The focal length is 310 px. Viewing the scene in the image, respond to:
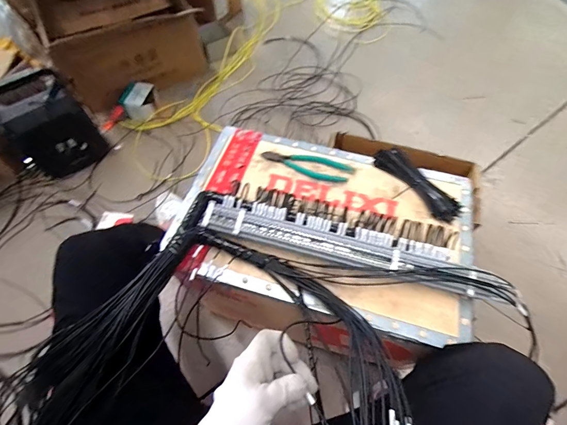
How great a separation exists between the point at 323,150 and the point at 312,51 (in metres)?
1.103

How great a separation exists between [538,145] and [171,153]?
1417 mm

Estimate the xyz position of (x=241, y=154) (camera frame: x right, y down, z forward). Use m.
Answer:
(-0.085, -0.119, 0.634)

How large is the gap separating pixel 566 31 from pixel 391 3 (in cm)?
95.4

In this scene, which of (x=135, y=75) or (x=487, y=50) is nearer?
(x=135, y=75)

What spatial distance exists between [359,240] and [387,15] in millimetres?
1714

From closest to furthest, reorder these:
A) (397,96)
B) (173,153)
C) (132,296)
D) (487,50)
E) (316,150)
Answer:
(132,296) → (316,150) → (173,153) → (397,96) → (487,50)

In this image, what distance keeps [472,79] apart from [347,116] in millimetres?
668

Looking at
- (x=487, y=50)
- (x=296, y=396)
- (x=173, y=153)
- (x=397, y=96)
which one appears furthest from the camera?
(x=487, y=50)

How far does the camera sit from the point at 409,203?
570mm

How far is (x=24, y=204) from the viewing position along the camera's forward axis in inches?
39.64

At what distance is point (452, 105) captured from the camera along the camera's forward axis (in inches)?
53.47

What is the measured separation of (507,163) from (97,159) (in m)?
1.509

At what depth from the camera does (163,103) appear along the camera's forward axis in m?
1.232

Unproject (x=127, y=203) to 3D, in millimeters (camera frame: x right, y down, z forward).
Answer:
(-497, -27, 989)

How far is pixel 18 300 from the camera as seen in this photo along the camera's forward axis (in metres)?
0.856

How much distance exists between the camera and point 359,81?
1.407m

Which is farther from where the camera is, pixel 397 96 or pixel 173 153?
pixel 397 96

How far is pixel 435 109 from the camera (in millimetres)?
1333

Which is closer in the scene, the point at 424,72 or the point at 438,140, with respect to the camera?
the point at 438,140

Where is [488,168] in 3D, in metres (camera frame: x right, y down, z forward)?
(0.759, -0.162, 1.147)

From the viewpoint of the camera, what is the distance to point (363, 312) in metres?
0.471

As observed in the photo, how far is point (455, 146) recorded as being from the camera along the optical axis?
47.43 inches
